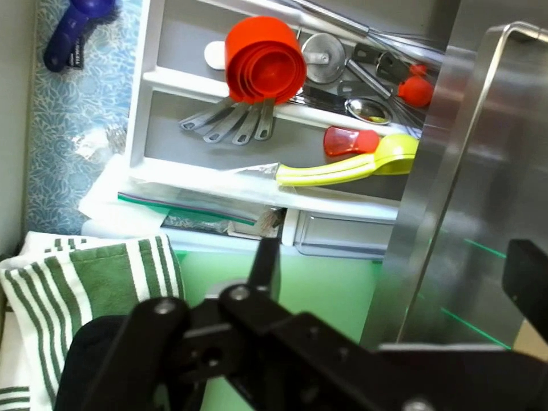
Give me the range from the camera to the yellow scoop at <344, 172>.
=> Seen from the camera, the yellow scoop at <344, 172> lies at a depth of 22.0 inches.
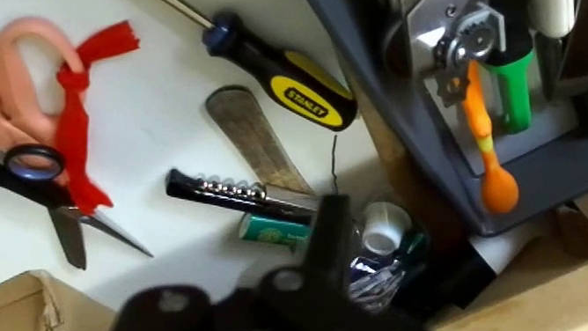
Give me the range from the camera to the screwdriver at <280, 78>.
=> Seen from the camera, the screwdriver at <280, 78> lies at a depth of 13.8 inches.
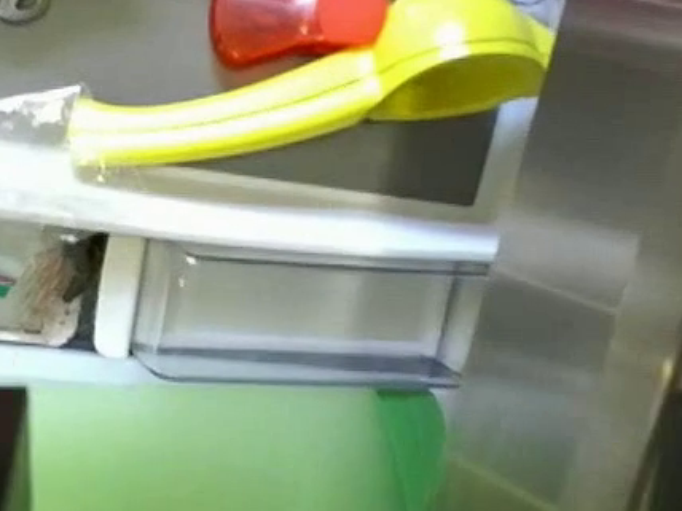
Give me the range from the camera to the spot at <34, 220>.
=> Seen from the camera, the spot at <34, 220> lies at a depth of 18.3 inches.
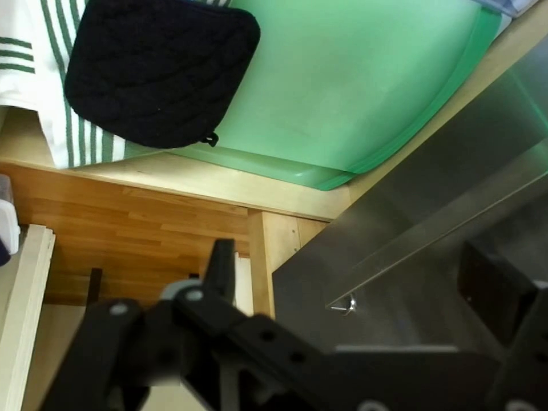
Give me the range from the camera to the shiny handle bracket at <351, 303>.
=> Seen from the camera, the shiny handle bracket at <351, 303> lies at a depth of 15.9 inches.
